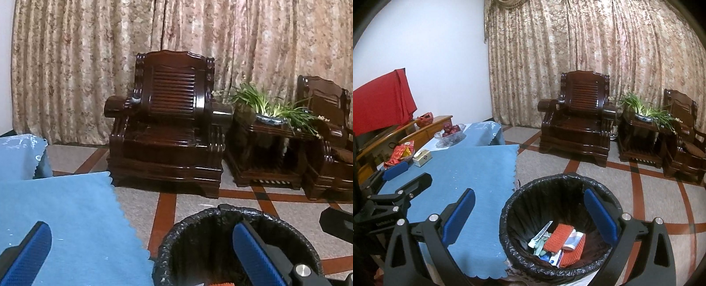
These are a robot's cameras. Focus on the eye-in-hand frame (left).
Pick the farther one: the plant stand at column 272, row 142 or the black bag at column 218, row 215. The more distant is the plant stand.
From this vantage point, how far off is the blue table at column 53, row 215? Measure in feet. That's 1.5 feet.
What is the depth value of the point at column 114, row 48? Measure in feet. I'd estimate 6.8 feet.
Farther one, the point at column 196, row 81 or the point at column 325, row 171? It's the point at column 196, row 81.
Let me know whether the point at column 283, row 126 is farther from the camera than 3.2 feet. Yes
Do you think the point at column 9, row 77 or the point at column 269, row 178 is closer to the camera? Pretty sure it's the point at column 269, row 178.
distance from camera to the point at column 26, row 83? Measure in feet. About 6.9 feet from the camera.
